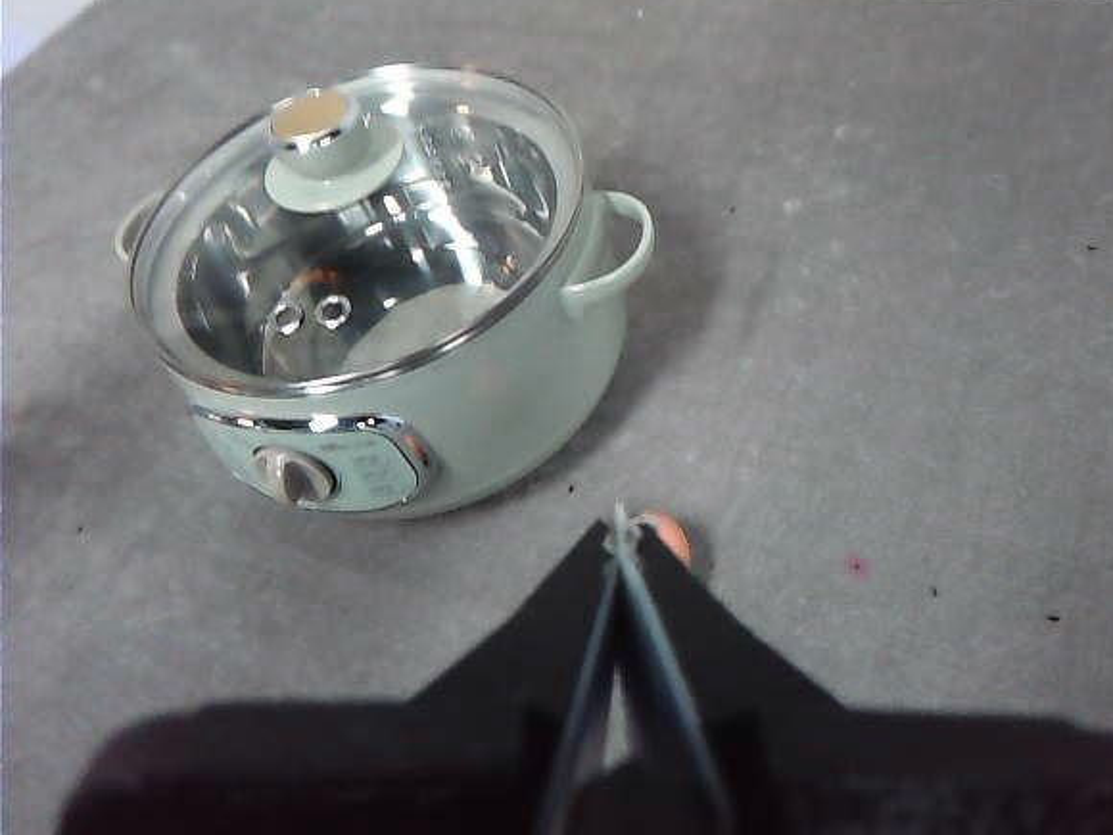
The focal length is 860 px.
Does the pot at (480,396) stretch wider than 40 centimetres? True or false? false
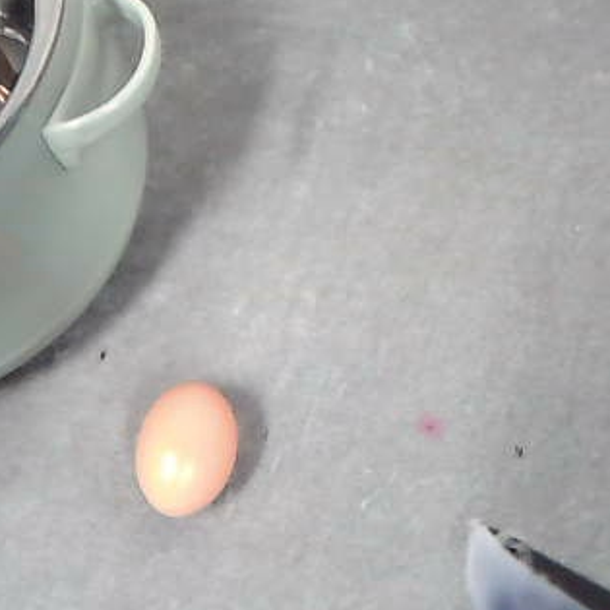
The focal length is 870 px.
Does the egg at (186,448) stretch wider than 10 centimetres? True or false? false
